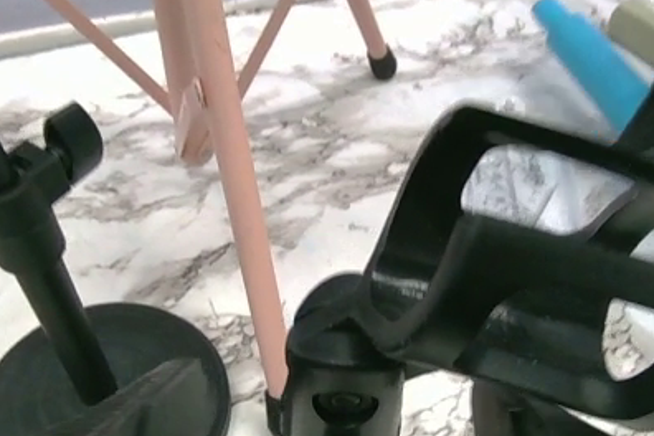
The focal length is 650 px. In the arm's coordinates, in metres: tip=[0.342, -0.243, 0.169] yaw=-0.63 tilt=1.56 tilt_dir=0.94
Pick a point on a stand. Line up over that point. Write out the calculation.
Stand: at (71, 364)
Where the gripper would land: (336, 379)
Offset right in the picture ≈ -0.103 m
Offset up in the picture ≈ 0.063 m
Picture right, in the arm's axes = (cos(yaw), sin(yaw)) = (cos(-0.63), sin(-0.63)) = (0.808, -0.589)
Picture up, in the arm's axes = (-sin(yaw), cos(yaw)) = (0.589, 0.808)
Move = offset right × picture right + offset up × picture up = -0.103 × (0.808, -0.589) + 0.063 × (0.589, 0.808) = (-0.046, 0.112) m
New position = tip + move = (0.342, -0.243) + (-0.046, 0.112) = (0.296, -0.131) m
Distance to move = √((-0.046)² + 0.112²) = 0.121 m
Lined up to begin with (within 0.02 m)? 0.121 ≥ 0.02, so no
